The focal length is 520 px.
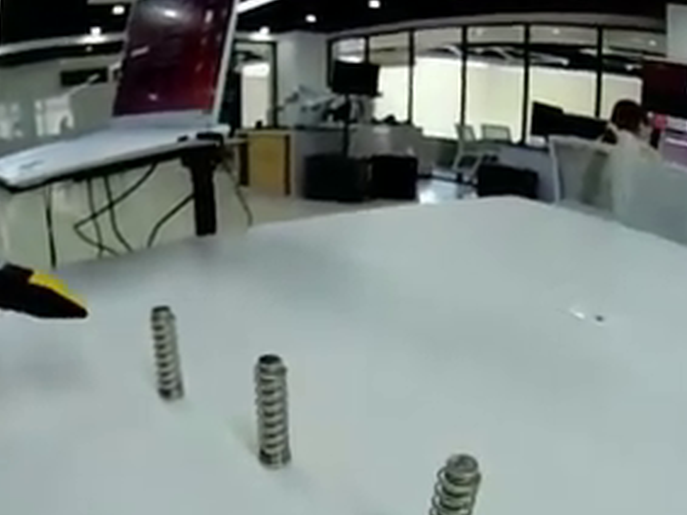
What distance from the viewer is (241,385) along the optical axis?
32.3 centimetres

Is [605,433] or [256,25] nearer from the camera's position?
[605,433]

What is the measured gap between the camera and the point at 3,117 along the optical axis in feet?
15.694

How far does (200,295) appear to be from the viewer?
49.4cm

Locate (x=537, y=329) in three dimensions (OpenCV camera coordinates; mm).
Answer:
(175, 57, 437)

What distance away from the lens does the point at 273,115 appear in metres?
6.020

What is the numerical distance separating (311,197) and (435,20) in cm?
286.8

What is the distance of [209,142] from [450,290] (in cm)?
31.1

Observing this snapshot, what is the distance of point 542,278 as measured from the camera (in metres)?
0.592

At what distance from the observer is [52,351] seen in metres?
0.368

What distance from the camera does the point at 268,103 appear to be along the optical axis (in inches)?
241.84

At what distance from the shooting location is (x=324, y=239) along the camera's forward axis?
728 mm

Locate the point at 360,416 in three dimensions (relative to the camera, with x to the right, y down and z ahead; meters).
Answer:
(0.011, 0.093, 0.293)

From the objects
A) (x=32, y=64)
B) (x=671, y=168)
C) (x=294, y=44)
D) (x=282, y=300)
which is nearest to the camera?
(x=282, y=300)

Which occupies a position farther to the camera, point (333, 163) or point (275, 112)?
point (275, 112)

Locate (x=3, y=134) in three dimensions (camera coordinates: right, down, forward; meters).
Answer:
(-3.681, -1.608, 4.784)

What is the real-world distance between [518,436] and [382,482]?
9.4 cm

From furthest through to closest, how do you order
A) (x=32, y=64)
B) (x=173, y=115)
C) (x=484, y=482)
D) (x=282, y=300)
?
(x=32, y=64), (x=173, y=115), (x=282, y=300), (x=484, y=482)

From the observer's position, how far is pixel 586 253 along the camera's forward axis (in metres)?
0.747

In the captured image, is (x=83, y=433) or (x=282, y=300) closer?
(x=83, y=433)

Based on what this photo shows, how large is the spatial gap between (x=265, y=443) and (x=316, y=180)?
16.752ft

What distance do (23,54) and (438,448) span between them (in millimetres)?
6551

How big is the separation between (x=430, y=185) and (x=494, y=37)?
6.866 feet
